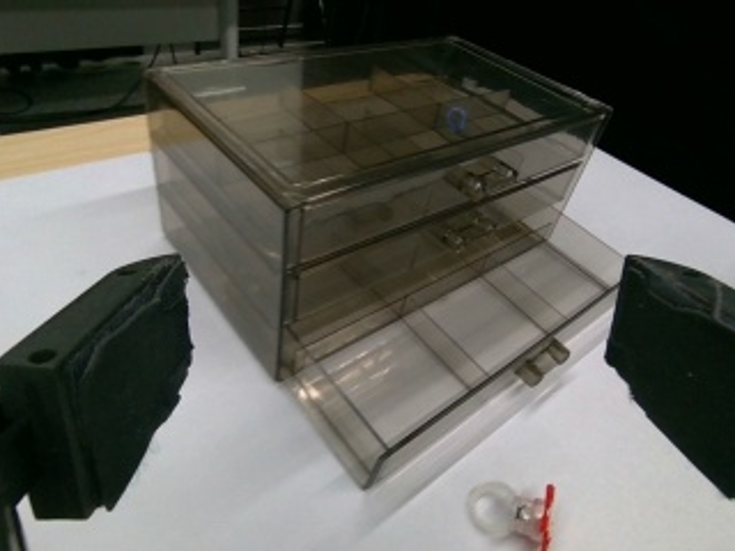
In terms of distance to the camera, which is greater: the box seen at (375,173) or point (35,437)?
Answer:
box seen at (375,173)
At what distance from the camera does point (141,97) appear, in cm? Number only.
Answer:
181
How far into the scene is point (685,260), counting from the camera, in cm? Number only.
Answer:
38
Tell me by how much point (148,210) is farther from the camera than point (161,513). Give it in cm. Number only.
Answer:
13
